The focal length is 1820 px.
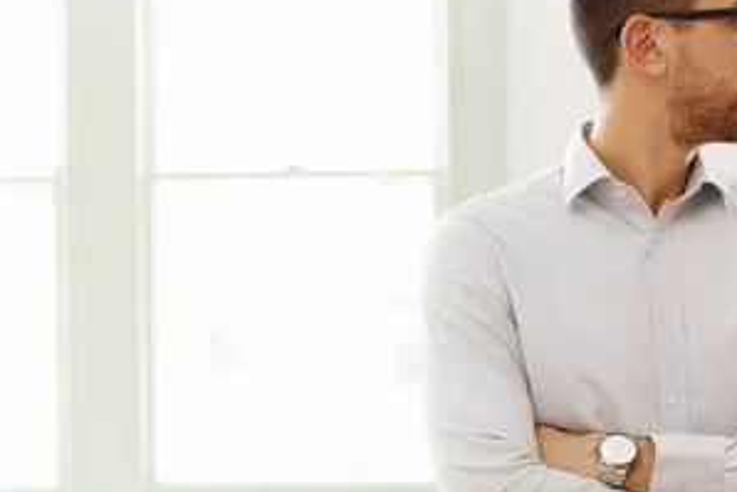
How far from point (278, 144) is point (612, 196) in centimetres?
255

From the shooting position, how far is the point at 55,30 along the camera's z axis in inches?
199

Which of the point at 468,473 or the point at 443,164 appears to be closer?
the point at 468,473

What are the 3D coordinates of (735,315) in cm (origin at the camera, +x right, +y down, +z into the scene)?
(50, 9, 248)

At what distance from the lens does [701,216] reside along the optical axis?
2.55 m

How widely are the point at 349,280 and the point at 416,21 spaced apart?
74cm

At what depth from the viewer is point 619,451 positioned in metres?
2.36

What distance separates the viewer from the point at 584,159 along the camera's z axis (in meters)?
2.54

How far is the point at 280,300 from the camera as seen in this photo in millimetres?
4984

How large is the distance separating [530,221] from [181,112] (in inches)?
102

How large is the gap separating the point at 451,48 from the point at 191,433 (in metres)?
1.26

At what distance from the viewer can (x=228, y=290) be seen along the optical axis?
4.98 metres

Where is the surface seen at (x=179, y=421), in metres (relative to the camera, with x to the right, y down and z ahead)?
(-0.52, 0.48, 4.96)

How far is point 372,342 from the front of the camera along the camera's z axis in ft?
16.3

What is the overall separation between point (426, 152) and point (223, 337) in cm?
75

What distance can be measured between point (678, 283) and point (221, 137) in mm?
2682

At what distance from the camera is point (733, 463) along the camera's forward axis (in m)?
2.34

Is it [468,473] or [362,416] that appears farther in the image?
[362,416]

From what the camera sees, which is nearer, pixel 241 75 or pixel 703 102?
pixel 703 102

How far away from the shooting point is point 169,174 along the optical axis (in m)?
4.97

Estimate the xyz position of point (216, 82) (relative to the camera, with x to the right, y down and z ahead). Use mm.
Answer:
(-418, -448, 5033)
